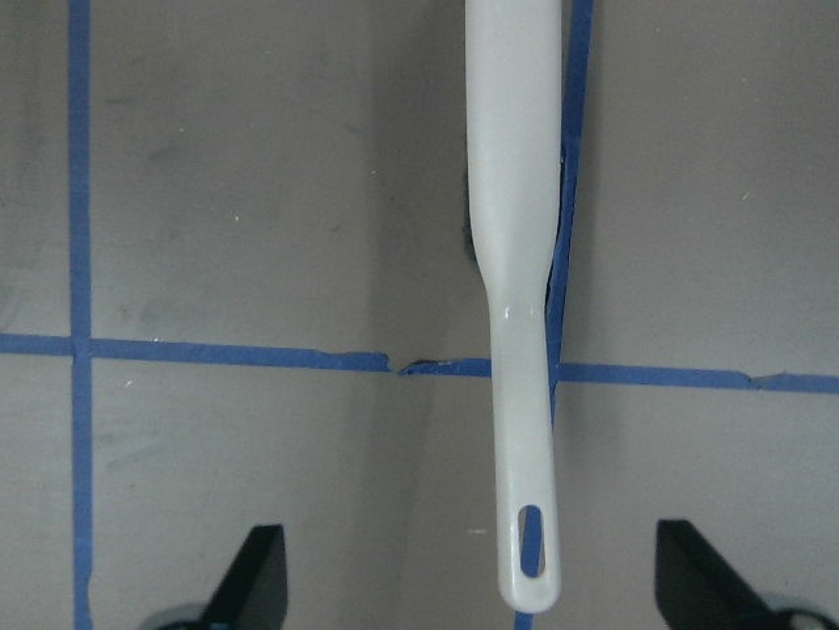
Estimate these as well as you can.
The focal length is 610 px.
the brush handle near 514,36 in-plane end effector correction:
2 cm right, 16 cm up
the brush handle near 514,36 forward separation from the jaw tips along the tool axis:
9 cm
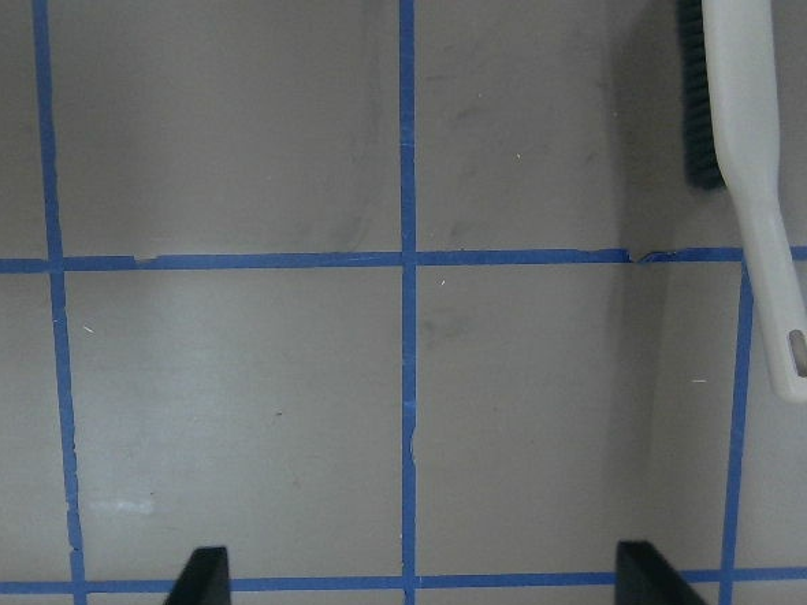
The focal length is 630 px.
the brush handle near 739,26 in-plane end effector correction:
20 cm right, 22 cm up
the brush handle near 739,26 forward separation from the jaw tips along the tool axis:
23 cm
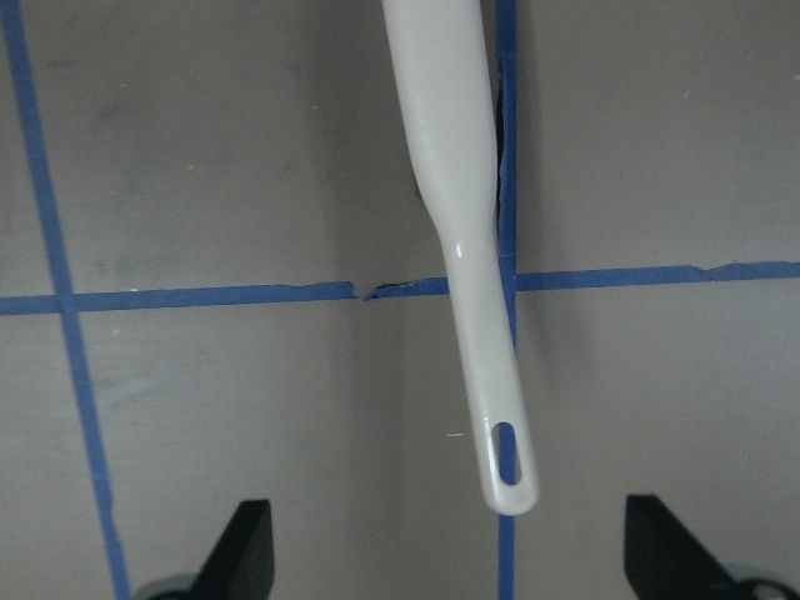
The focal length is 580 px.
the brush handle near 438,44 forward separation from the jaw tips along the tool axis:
9 cm
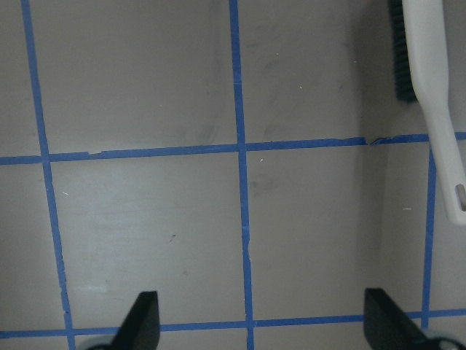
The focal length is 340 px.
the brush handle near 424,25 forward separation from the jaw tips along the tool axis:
20 cm
